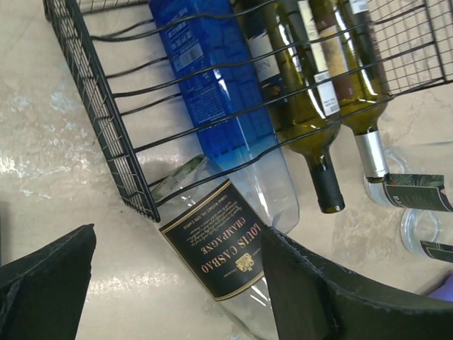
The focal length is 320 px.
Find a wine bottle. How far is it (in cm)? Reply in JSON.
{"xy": [443, 180], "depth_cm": 37.3}
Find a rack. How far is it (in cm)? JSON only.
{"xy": [416, 29], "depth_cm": 52.5}
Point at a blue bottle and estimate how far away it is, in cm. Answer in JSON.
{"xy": [203, 42], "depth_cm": 28.9}
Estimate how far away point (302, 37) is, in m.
0.326
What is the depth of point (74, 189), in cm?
32.0
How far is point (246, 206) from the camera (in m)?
0.278
